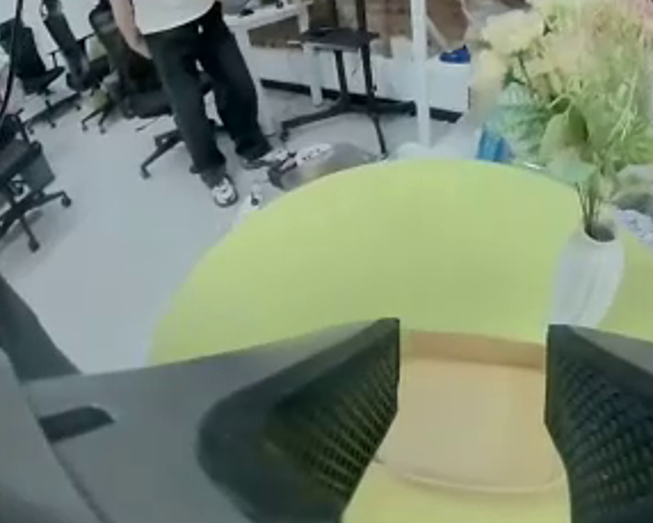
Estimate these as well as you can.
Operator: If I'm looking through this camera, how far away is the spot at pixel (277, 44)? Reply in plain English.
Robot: It's roughly 261.6 cm from the lens.
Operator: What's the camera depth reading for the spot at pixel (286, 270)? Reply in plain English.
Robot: It's about 46.6 cm away.
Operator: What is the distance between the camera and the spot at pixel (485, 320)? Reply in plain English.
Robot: 33.6 cm, roughly.
